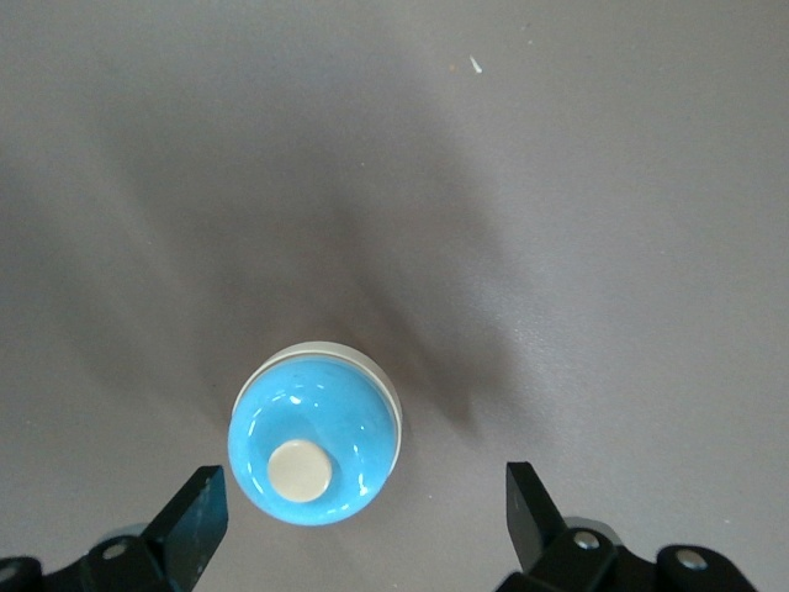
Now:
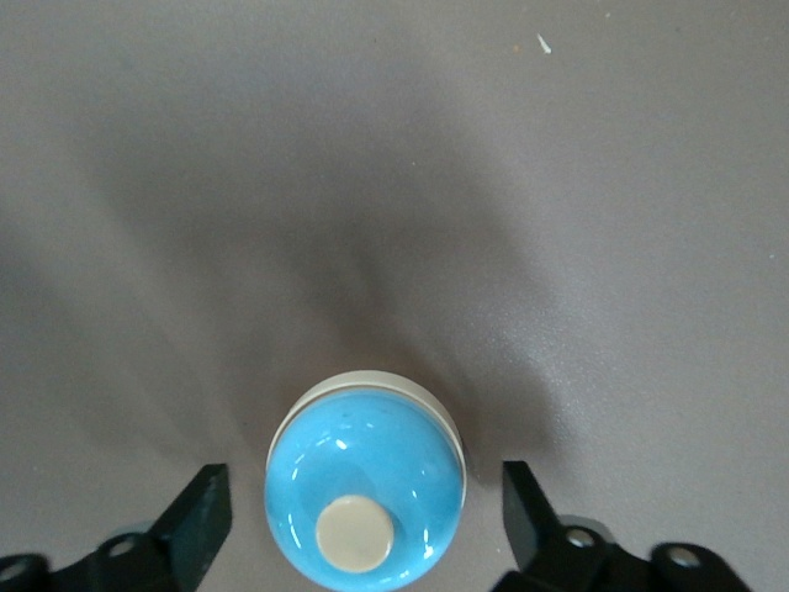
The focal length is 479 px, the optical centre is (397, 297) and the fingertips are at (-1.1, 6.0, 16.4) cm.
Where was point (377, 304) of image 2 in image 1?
[353, 279]
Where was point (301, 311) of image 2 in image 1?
[283, 283]
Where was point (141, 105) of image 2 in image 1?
[146, 104]
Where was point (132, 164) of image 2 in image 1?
[140, 155]
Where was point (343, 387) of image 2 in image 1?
[301, 354]
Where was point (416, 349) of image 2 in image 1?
[384, 319]
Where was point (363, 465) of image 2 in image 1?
[311, 417]
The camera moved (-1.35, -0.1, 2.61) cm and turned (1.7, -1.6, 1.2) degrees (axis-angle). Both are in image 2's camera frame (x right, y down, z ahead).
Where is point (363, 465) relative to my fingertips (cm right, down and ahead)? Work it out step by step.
Match in image 1: (311, 417)
Lens distortion: small
Without the rotation = (311, 417) rotated by (-1.7, 1.6, -1.2) degrees = (327, 433)
Disparity in x = 327 - 363 = -36 px
Pixels from centre = 327 - 397 = -70 px
Depth = (focal length * move right - pixels from centre * move ahead) / disparity = (479 * (-1.35) - (-70) * 2.61) / (-36) = (-646.65 - (-182.7)) / (-36) = -463.95 / (-36) = 12.9 cm
Right of the camera = (x - centre x) * depth / focal length = (363 - 397) * 12.9 / 479 = -0.9 cm
Down from the camera = (y - centre y) * depth / focal length = (465 - 297) * 12.9 / 479 = 4.5 cm
From the fingertips = (right, down, depth) - fingertips = (-0.9, 4.5, 12.9) - (-1.1, 6.0, 16.4) = (0.2, -1.5, -3.5) cm
Between the fingers? no
